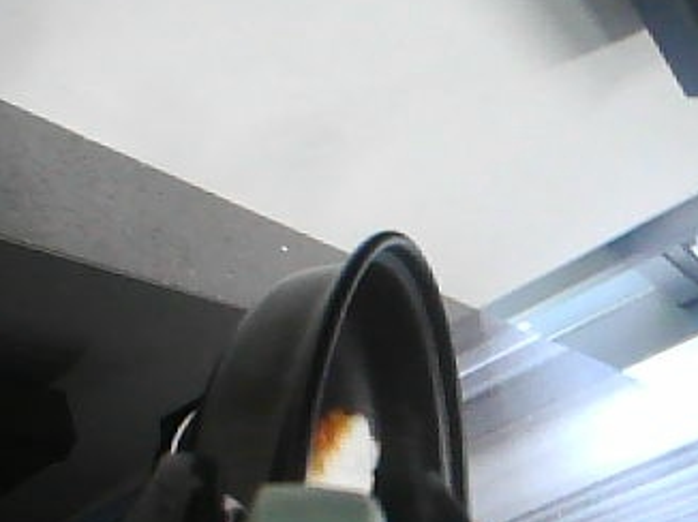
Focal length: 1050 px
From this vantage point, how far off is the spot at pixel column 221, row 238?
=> 29.4 inches
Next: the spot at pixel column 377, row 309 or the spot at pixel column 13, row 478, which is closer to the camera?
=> the spot at pixel column 377, row 309
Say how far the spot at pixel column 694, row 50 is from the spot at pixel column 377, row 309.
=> 19.4 inches
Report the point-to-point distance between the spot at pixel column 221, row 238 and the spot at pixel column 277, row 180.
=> 2.5 inches
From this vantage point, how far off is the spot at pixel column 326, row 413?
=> 10.6 inches
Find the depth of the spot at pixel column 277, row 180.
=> 30.4 inches
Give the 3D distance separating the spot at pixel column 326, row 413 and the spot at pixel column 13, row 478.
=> 8.9 inches
